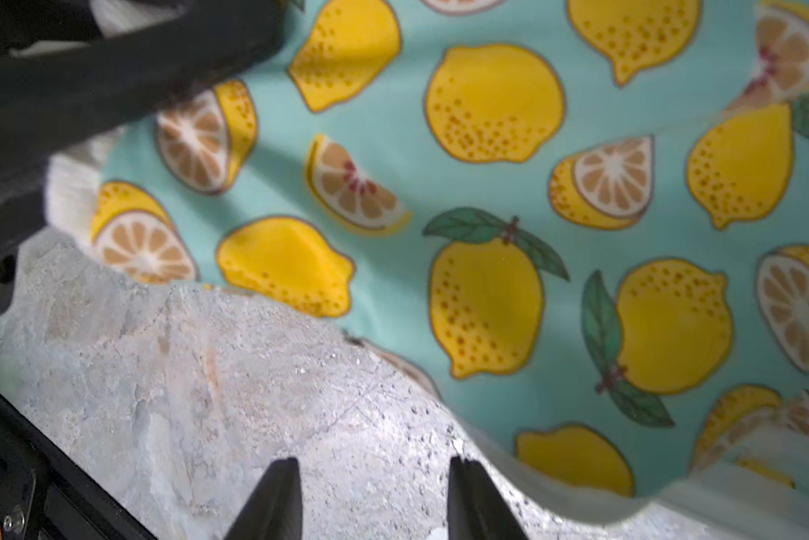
Which way and how far, horizontally and vertically, to line the fingers up with the lemon fabric located at (622,146)?
Answer: right 4.9 cm, up 6.0 cm
